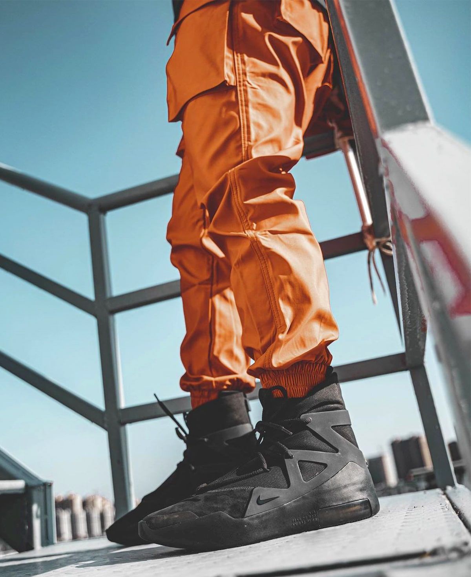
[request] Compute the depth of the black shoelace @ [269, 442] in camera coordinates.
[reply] I'd say 979mm.
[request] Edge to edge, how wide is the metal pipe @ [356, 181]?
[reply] Roughly 21mm.
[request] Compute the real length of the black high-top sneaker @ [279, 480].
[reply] Around 302mm long.
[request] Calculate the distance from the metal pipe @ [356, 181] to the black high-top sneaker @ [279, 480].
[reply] It comes to 815mm.
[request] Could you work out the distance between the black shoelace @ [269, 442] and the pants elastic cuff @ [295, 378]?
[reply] It comes to 95mm.
